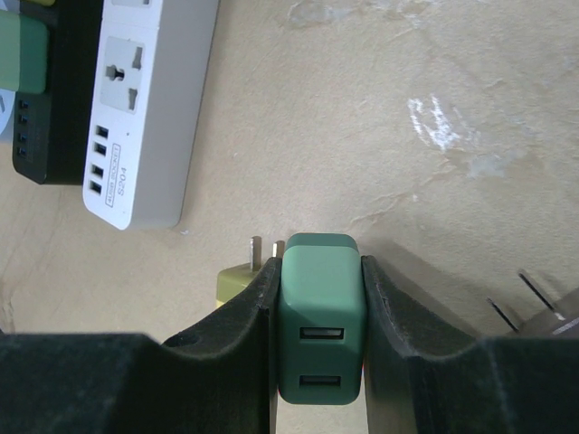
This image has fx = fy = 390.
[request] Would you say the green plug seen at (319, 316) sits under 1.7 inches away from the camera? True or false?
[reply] False.
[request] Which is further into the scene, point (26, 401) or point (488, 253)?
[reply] Point (488, 253).
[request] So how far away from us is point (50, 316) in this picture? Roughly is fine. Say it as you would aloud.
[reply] Thirteen inches.
